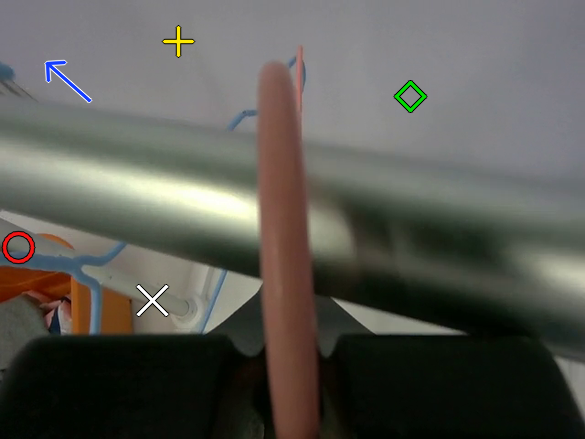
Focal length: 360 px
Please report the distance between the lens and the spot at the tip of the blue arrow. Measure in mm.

619

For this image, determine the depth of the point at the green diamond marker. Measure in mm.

475

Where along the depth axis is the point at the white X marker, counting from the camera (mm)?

459

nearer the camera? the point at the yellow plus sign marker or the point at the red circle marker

point at the red circle marker

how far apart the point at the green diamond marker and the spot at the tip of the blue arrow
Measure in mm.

615

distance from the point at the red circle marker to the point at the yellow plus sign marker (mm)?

352

